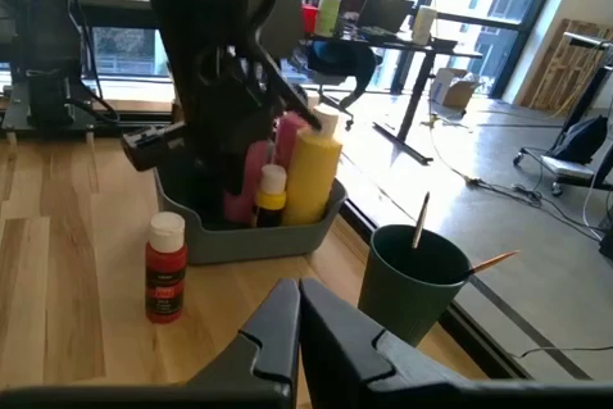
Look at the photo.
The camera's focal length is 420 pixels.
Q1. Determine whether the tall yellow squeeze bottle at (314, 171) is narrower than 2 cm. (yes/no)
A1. No

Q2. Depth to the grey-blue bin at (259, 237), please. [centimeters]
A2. Roughly 43.7 cm

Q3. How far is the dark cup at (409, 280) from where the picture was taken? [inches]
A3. Roughly 12.1 in

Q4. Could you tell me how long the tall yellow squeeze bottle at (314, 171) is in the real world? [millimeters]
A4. Roughly 127 mm

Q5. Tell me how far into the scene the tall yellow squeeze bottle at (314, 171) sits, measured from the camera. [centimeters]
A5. Roughly 42.9 cm

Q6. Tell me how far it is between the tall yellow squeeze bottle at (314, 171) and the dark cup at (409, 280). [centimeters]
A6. Roughly 16.5 cm

